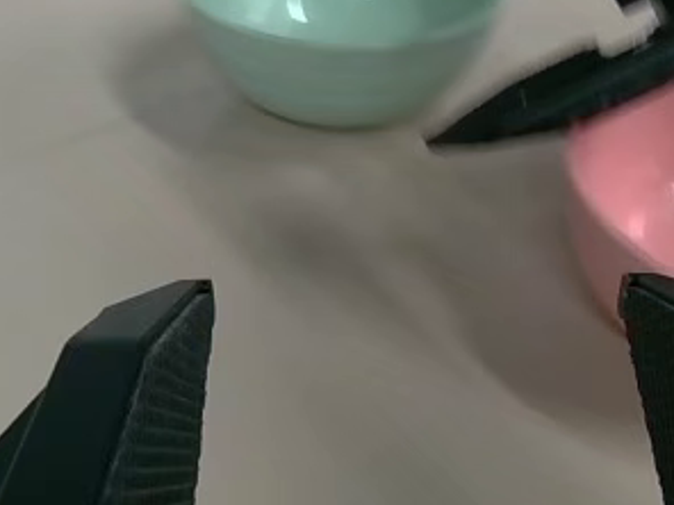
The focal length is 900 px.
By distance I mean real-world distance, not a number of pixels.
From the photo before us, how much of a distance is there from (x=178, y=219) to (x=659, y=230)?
169 mm

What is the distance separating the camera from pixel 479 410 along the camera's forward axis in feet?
0.855

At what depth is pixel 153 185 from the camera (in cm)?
34.0

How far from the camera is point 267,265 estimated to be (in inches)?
12.10

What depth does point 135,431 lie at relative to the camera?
7.0 centimetres

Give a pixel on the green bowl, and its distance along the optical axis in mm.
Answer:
[342, 12], 398 mm

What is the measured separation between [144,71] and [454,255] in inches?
6.94

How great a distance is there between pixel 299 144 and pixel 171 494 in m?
0.287

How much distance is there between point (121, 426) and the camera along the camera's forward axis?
0.223 ft

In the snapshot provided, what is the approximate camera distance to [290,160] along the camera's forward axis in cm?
35.1

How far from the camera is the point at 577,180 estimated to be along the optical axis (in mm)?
267

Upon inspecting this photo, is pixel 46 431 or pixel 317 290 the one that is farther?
pixel 317 290

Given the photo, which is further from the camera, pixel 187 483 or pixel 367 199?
pixel 367 199

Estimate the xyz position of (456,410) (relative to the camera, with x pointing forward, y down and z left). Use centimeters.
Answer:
(26.1, 4.6, -3.4)

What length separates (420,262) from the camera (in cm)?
30.9

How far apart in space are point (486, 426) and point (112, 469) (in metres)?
0.203

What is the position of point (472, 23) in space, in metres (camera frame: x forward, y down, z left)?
(0.323, -0.083, -0.049)
